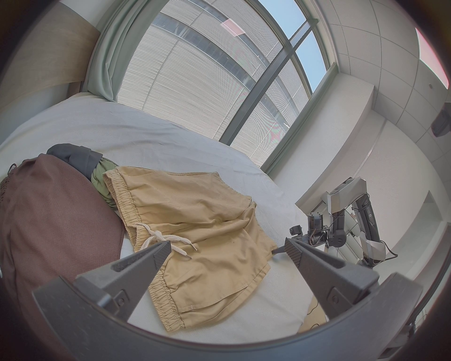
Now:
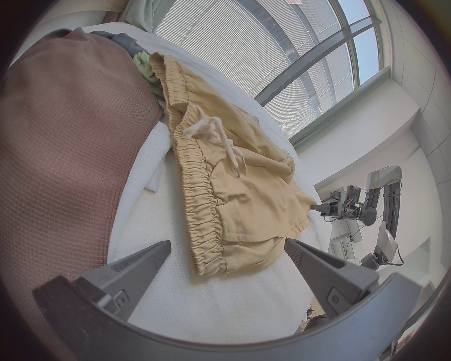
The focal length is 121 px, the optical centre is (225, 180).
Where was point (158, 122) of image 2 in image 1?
[124, 239]
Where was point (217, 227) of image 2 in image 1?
[173, 306]
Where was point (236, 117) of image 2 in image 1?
[180, 212]
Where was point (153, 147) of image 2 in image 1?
hidden
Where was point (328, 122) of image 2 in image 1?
[294, 138]
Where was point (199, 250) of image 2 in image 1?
[164, 319]
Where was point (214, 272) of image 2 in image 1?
[177, 328]
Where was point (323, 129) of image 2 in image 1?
[291, 146]
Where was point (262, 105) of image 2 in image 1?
[229, 143]
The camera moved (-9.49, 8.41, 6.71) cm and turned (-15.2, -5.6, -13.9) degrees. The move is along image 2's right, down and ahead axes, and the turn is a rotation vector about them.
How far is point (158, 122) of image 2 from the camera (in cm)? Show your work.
In image 1: (124, 239)
Lens distortion: too large to triangulate
Depth by eye ~ 12.8 cm
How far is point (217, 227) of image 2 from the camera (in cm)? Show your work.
In image 1: (173, 306)
Lens distortion: too large to triangulate
Depth by eye ~ 10.4 cm
